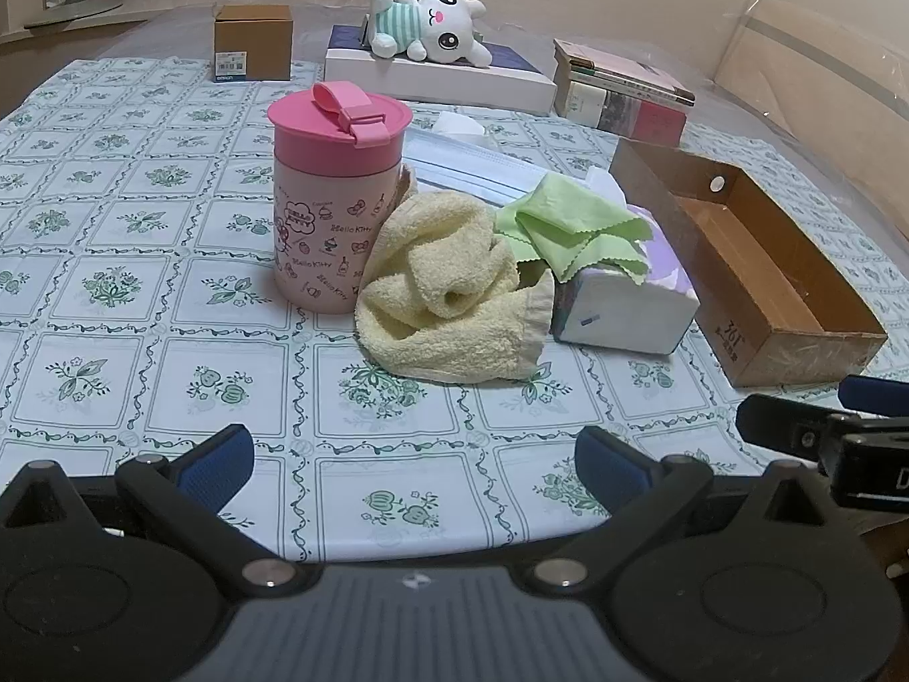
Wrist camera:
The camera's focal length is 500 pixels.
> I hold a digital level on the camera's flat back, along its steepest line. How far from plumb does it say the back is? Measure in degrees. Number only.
45
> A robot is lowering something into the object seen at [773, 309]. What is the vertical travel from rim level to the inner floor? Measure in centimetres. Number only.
6.2
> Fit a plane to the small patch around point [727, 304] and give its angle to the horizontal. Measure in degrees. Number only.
88
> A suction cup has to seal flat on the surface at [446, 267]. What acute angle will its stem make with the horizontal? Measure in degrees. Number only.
61
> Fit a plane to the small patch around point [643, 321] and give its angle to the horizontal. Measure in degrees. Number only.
87
